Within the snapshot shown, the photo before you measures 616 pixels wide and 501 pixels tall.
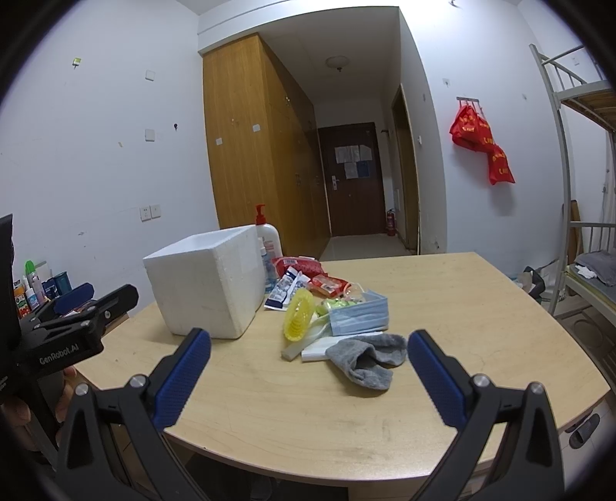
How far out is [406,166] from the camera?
8.798 feet

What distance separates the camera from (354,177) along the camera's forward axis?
156.08 inches

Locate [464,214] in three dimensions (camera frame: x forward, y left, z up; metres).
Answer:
(1.419, -1.136, 0.344)

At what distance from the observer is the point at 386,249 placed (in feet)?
10.69

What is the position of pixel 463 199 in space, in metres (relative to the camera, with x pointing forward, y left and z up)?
(1.388, -1.116, 0.455)

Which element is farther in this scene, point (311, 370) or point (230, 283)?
point (230, 283)

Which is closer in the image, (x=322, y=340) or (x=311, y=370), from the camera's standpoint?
(x=311, y=370)

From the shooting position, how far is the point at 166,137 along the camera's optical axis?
1280 mm

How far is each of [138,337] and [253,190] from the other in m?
1.61

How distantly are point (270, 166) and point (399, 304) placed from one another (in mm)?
1619

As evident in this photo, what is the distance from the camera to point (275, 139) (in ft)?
5.85

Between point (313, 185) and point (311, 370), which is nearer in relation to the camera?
point (311, 370)

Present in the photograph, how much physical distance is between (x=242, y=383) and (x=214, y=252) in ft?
0.61

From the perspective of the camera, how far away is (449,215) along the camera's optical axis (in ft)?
4.77

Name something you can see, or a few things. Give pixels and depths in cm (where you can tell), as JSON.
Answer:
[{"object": "pale wood counter", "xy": [443, 308], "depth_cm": 36.1}, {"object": "blue-white sachet", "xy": [283, 291], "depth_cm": 48.5}, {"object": "yellow foam fruit net", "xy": [297, 316]}, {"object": "grey sock", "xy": [368, 358], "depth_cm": 25.9}, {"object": "pleated blue face mask", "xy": [360, 314], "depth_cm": 34.2}, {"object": "pump bottle", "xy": [268, 235]}]

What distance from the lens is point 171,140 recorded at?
1.32 meters

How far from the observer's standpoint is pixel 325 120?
3718mm

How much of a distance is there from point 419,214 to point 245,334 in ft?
7.74
